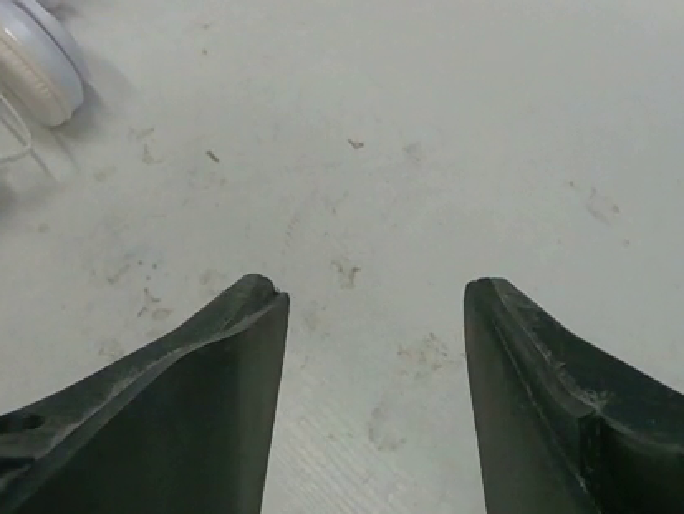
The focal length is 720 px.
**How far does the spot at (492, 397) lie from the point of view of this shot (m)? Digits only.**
0.119

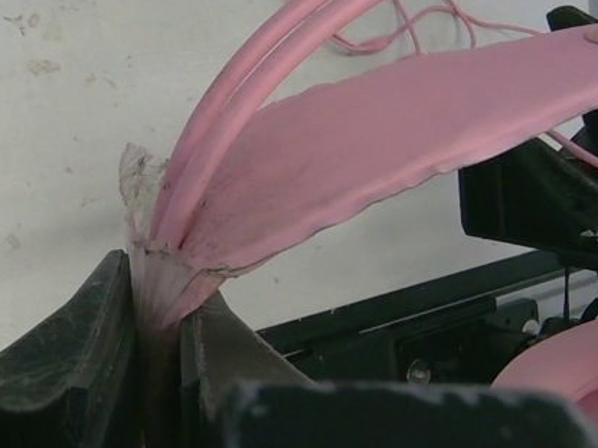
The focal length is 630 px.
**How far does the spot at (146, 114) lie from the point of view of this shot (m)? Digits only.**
0.455

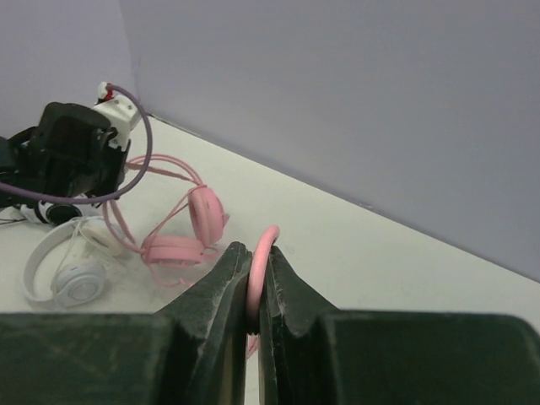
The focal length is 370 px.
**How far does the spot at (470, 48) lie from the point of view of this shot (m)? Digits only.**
0.571

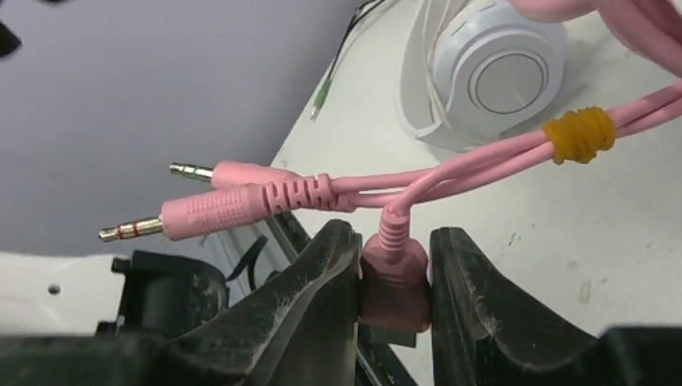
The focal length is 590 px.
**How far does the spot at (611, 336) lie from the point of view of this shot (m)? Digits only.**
0.034

